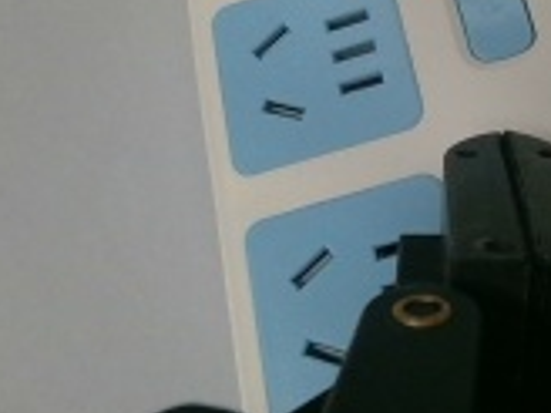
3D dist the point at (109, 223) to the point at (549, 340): 11.6 cm.
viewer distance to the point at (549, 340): 7.0 cm.
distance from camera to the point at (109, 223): 16.8 cm.
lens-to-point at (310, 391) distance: 11.5 cm.
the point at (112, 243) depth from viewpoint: 16.7 cm.
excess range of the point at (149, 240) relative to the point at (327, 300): 4.6 cm.
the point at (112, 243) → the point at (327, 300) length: 6.5 cm.
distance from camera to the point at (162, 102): 17.0 cm.
